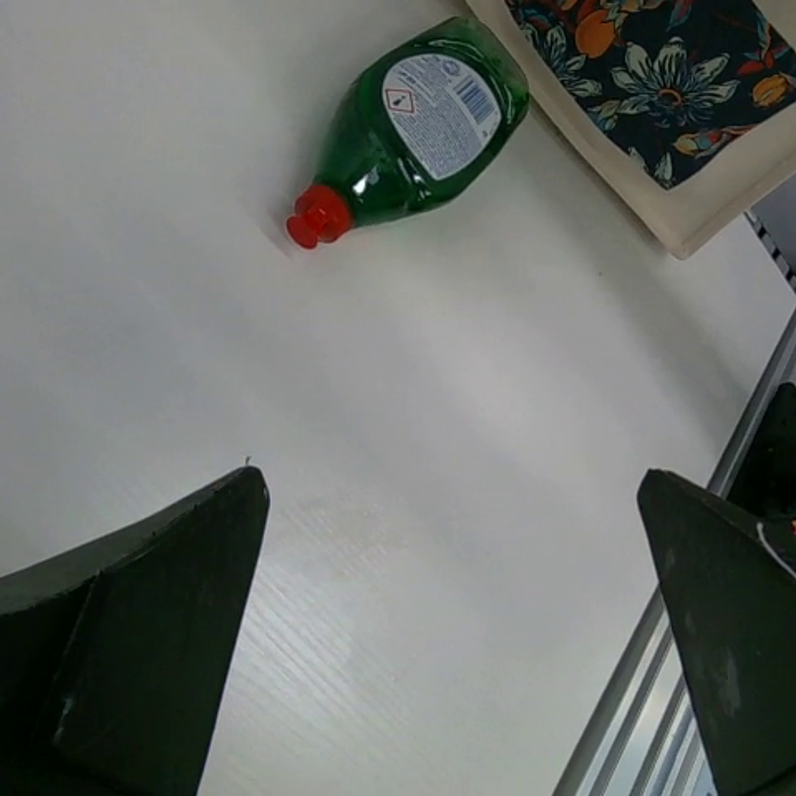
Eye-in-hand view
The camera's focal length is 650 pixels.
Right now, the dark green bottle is 31 centimetres from the gripper tips.
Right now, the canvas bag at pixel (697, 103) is 40 centimetres from the gripper tips.
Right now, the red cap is 24 centimetres from the gripper tips.
